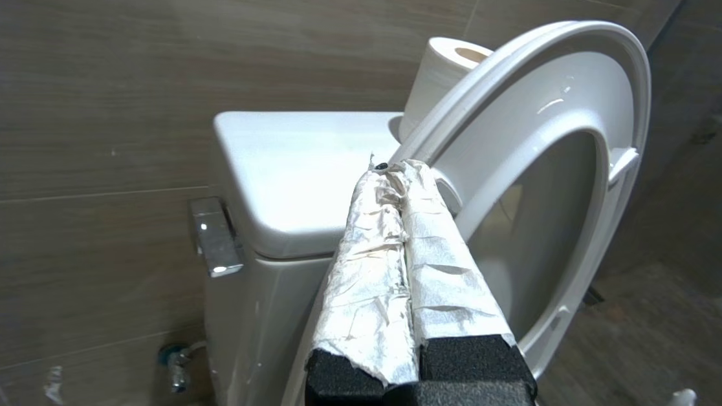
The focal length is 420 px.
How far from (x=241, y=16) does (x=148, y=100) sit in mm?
138

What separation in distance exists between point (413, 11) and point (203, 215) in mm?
383

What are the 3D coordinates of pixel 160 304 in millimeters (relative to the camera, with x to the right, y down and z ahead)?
(-317, 160, 659)

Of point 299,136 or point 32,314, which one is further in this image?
point 32,314

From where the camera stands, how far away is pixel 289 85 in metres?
0.529

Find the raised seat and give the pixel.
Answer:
(560,155)

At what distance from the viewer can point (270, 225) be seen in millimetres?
313

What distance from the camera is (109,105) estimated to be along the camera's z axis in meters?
0.441

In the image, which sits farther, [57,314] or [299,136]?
[57,314]

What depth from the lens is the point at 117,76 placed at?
0.427 metres

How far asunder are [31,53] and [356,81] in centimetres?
35.9

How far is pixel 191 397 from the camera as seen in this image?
0.860m

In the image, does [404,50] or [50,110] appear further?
[404,50]

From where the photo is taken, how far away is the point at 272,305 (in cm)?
34.7

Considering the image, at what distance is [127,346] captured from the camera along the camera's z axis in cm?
68.6

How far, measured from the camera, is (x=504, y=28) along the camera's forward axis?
2.133ft

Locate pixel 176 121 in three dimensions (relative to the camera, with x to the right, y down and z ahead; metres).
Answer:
(-0.217, -0.096, 0.488)

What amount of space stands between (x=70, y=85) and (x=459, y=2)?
485 mm
